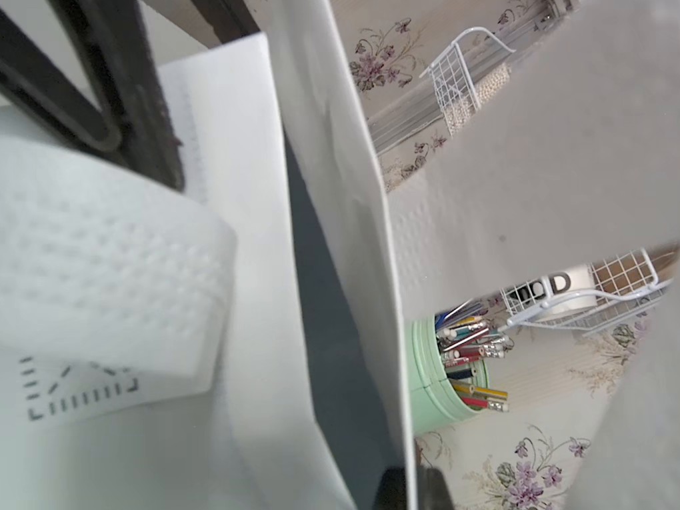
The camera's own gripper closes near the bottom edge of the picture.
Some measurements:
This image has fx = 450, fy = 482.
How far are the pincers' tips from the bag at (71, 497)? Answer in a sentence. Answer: Measured from the fingertips, the bag at (71, 497) is 6.5 cm away.
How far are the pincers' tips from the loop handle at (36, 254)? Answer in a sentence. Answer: Measured from the fingertips, the loop handle at (36, 254) is 7.8 cm away.
